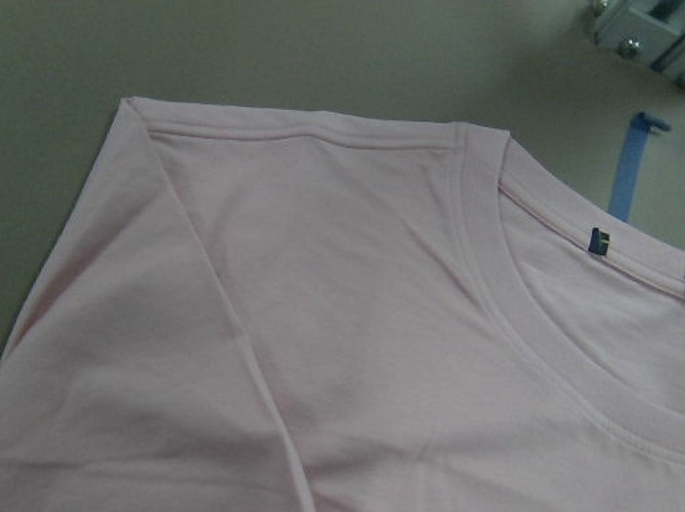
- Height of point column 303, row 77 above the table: 0.000 m
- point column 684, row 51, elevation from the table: 0.023 m
